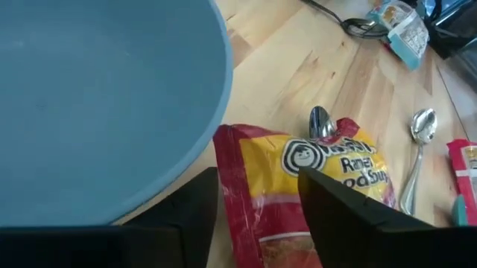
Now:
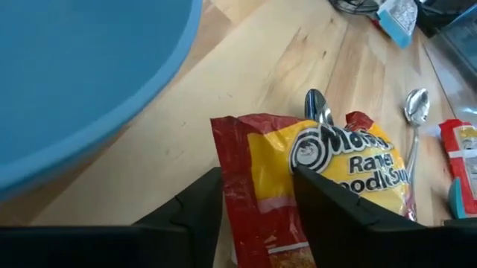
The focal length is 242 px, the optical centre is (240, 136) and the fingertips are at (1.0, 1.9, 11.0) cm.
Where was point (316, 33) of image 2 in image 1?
[326, 56]
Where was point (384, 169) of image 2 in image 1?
[364, 170]
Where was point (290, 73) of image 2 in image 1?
[300, 91]
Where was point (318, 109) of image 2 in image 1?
[321, 122]
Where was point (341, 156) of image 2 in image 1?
[333, 157]
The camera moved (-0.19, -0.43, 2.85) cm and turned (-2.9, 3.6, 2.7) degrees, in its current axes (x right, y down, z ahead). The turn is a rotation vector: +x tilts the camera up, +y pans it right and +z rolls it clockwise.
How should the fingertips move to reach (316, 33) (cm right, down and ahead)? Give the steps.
In image 1: (326, 56)
Lens distortion: small
With the camera's turn undone = (326, 56) rotated by (2.9, -3.6, -2.7) degrees = (307, 40)
Parallax in x = 307 - 316 = -9 px, too small to triangulate
Estimated depth: about 26.3 cm
Right of the camera = (x - centre x) * depth / focal length = (316 - 240) * 26.3 / 242 = 8.3 cm
Down from the camera = (y - centre y) * depth / focal length = (33 - 136) * 26.3 / 242 = -11.2 cm
From the fingertips = (right, down, depth) - fingertips = (8.3, -11.2, 26.3) - (1.0, 1.9, 11.0) = (7.3, -13.1, 15.3) cm
Between the fingers? no
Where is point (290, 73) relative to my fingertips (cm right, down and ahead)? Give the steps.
In image 1: (300, 91)
Lens distortion: small
With the camera's turn undone = (300, 91) rotated by (2.9, -3.6, -2.7) degrees = (282, 76)
Parallax in x = 282 - 290 = -8 px, too small to triangulate
Estimated depth: about 20.9 cm
Right of the camera = (x - centre x) * depth / focal length = (290 - 240) * 20.9 / 242 = 4.3 cm
Down from the camera = (y - centre y) * depth / focal length = (73 - 136) * 20.9 / 242 = -5.4 cm
From the fingertips = (right, down, depth) - fingertips = (4.3, -5.4, 20.9) - (1.0, 1.9, 11.0) = (3.3, -7.3, 9.9) cm
Between the fingers? no
